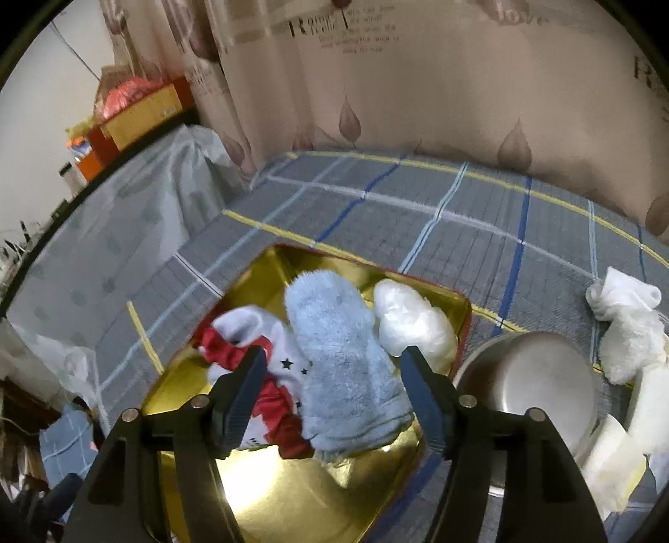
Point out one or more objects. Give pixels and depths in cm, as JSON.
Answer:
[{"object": "red-and-white garment", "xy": [279, 407], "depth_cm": 14.8}, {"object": "steel bowl", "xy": [531, 380], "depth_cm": 10.8}, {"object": "blue towel", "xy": [339, 359], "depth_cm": 13.5}, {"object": "gold tin", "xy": [293, 493], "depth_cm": 13.1}]

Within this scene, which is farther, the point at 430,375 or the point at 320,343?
the point at 320,343

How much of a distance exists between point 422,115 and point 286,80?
27.7 cm

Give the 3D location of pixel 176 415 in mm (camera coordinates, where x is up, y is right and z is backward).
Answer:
(-43, -51, -65)

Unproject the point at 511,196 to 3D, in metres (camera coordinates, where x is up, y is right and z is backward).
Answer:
(0.113, 0.231, -0.262)

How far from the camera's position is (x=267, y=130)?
1.492 ft

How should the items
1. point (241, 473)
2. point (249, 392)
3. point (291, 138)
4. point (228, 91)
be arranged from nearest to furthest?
point (249, 392)
point (241, 473)
point (228, 91)
point (291, 138)

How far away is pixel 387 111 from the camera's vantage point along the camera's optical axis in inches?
13.07

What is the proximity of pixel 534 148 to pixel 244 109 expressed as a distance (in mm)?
498

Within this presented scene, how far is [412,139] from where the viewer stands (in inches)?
13.72

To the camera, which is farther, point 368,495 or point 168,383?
point 168,383

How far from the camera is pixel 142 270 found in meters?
0.63

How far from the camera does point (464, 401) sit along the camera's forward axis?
7.2 centimetres

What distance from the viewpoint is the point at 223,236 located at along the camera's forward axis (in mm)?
346

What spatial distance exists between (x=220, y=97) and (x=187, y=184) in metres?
0.34

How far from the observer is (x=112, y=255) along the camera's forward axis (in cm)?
53.6

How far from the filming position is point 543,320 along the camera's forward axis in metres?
0.17

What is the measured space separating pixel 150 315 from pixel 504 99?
0.53 metres
